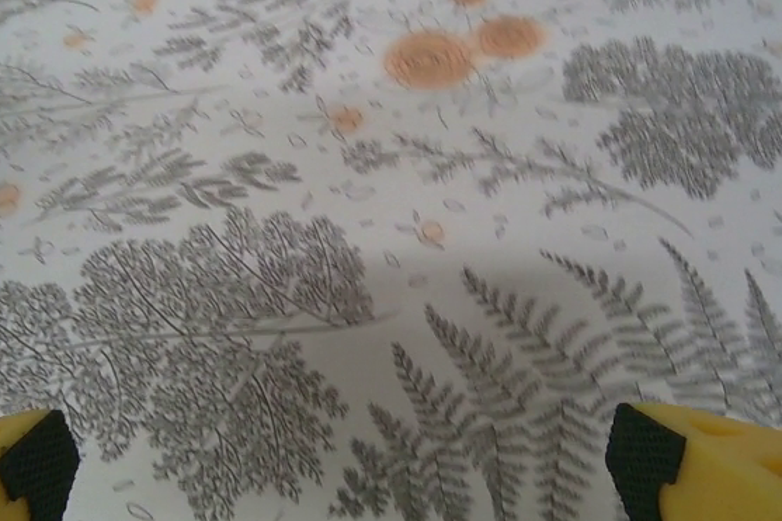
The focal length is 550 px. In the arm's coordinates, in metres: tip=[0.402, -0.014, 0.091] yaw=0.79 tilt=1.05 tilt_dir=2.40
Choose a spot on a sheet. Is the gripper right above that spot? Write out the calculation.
Sheet: pixel (330, 193)
Spot straight below the gripper: (360, 501)
Offset right in the picture ≈ -0.008 m
Offset up in the picture ≈ 0.110 m
Picture right, in the arm's axes = (cos(yaw), sin(yaw)) = (cos(0.79), sin(0.79)) = (0.704, 0.710)
Picture up, in the arm's axes = (-sin(yaw), cos(yaw)) = (-0.710, 0.704)
Move = offset right * picture right + offset up * picture up = -0.008 * (0.704, 0.710) + 0.110 * (-0.710, 0.704) = (-0.084, 0.072) m
Goal = tip + move = (0.402, -0.014) + (-0.084, 0.072) = (0.318, 0.058) m
Distance to move = sqrt((-0.084)^2 + 0.072^2) = 0.111 m
Lined up (within 0.02 m)? 0.111 >= 0.02, so no
